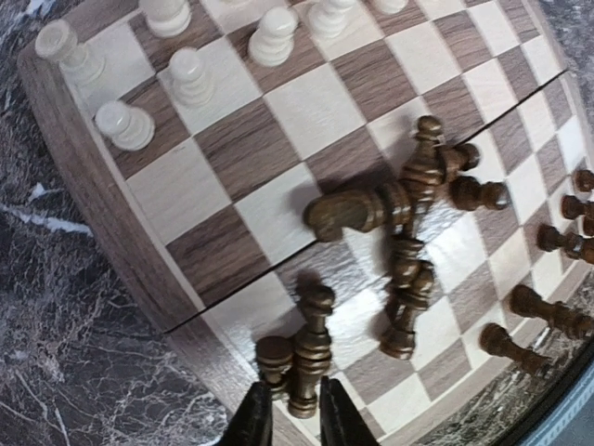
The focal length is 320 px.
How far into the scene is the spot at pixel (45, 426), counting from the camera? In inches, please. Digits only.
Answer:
5.4
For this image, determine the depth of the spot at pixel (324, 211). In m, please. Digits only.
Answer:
0.110
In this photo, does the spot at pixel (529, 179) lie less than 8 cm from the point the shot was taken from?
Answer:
No.
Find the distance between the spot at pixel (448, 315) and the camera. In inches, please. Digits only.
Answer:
5.5
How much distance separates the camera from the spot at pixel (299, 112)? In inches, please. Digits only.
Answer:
4.6
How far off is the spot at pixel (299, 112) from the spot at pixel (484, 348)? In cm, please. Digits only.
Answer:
15.5
